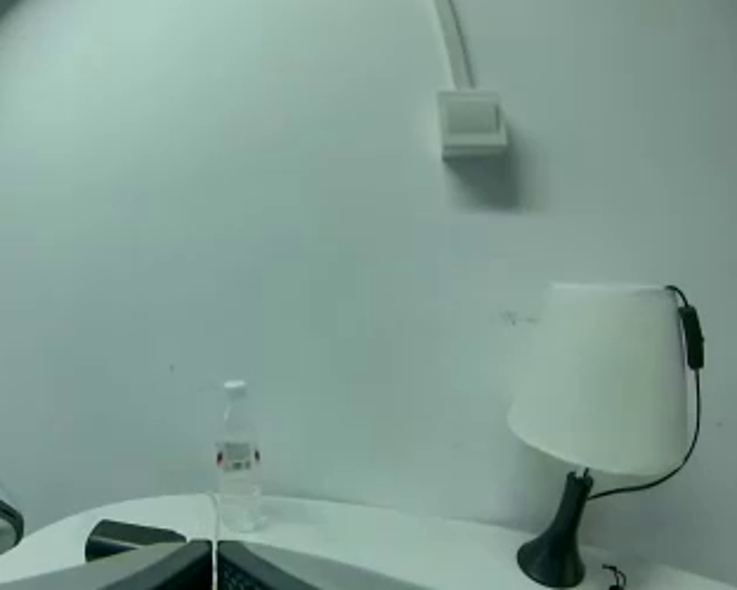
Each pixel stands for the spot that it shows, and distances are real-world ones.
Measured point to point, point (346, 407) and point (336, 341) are 106 millimeters apart.
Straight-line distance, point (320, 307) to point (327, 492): 313 millimeters.
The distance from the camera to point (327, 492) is 555 millimeters.
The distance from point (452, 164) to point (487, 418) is 365 millimeters.
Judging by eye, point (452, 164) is 544 millimeters from the camera.
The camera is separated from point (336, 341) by 559 millimeters.
